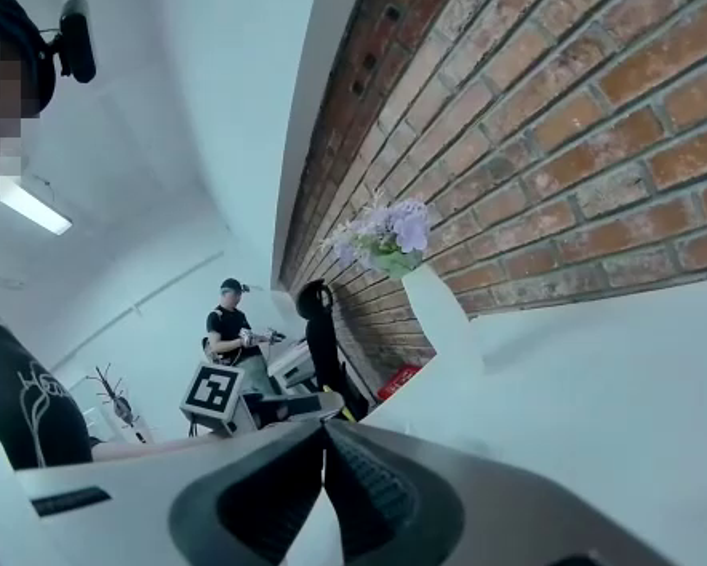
greater camera distance (the point at (187, 104), the point at (107, 211)) ... the point at (107, 211)
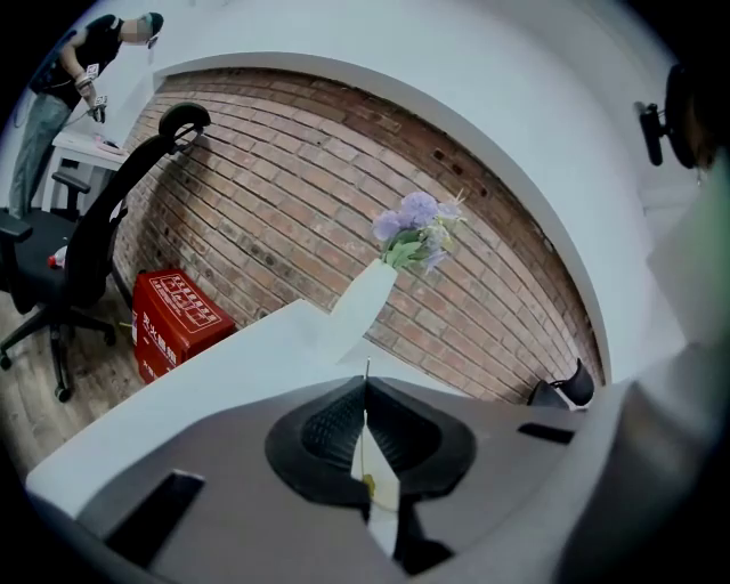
greater camera distance (the point at (475, 261), the point at (421, 222)) ... the point at (475, 261)
